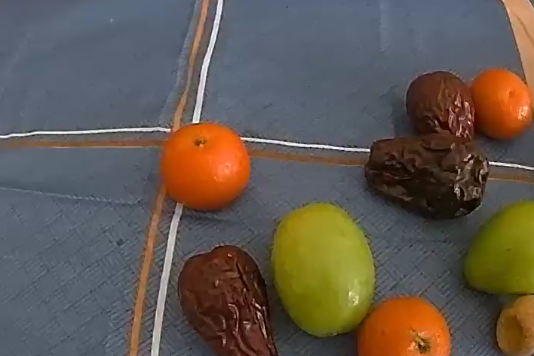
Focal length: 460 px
[request] Suppose an object were set at the exact midpoint of the smooth orange at 203,159 and the oval green fruit at 320,247. Would it show up right of the smooth orange at 203,159 in the image?
[reply] Yes
[request] If I put my fingers on the right side of the smooth orange at 203,159, from the camera's view, are they between the smooth orange at 203,159 and the oval green fruit at 320,247?
[reply] Yes
[request] Tearing strips off a print of this image starting at its top, which of the dark wrinkled fruit at 224,295 or the smooth orange at 203,159 is torn away first?
[reply] The smooth orange
